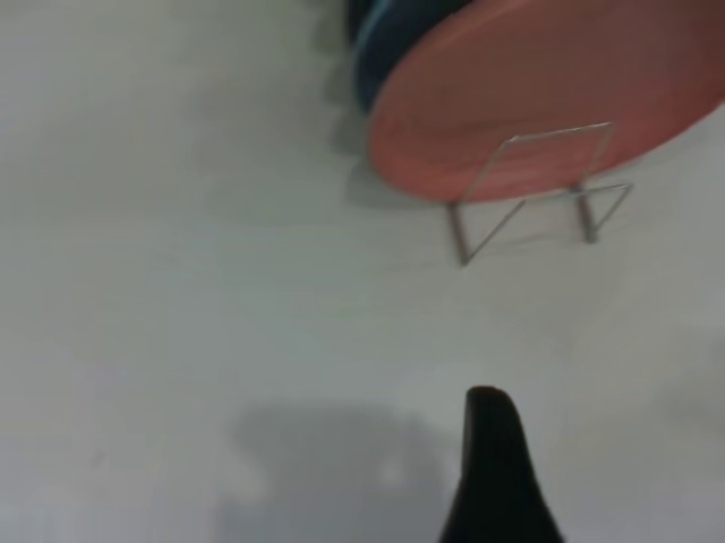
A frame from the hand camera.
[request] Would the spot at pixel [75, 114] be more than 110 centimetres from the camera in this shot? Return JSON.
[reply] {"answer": false}
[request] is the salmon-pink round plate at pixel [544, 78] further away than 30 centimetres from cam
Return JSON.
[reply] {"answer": true}
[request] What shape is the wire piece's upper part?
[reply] It is bent into an open, roughly rectangular loop.
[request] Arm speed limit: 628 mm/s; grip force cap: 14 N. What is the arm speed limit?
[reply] The arm speed limit is 628 mm/s.
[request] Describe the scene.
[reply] A reddish plate-like disc and a dark blue one behind it stand on edge in a thin wire rack on a pale surface. A dark gripper finger pokes in from below, and a soft shadow falls on the surface. The picture is rather blurry.
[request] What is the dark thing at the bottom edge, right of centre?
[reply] A gripper finger
